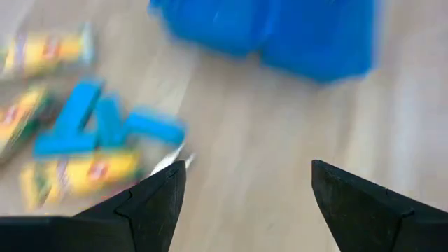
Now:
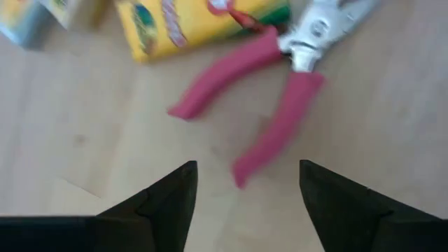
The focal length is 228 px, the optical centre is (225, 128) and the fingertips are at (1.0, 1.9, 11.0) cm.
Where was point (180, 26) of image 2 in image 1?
[70, 183]
